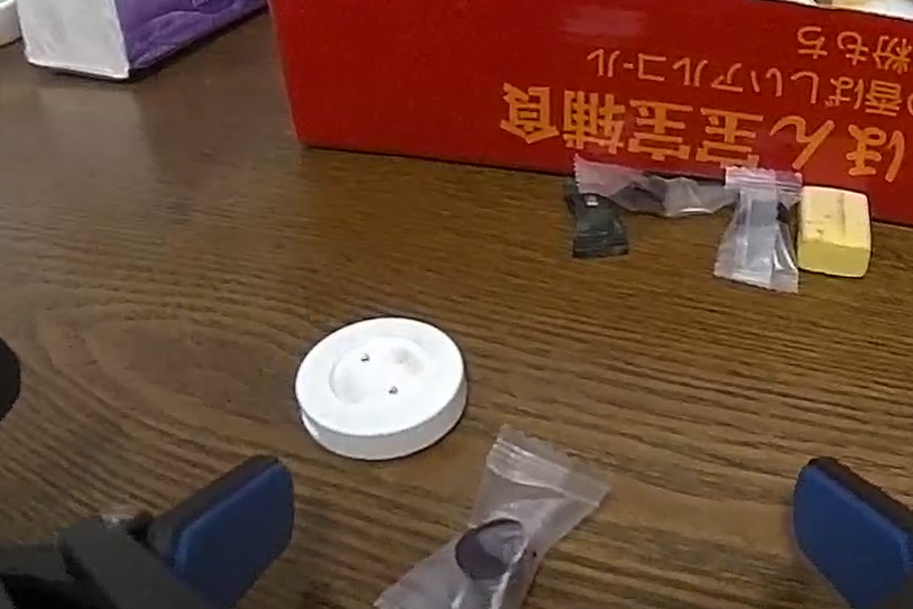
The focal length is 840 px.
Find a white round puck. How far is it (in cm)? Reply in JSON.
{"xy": [380, 387], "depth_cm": 19.2}
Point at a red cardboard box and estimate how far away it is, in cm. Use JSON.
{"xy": [726, 123], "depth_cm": 25.5}
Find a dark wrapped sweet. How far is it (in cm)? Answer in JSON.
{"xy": [599, 224], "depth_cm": 24.8}
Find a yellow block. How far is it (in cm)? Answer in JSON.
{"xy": [835, 230], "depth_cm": 23.6}
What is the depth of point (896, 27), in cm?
21.8
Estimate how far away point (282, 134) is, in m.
0.32
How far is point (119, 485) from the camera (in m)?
0.18
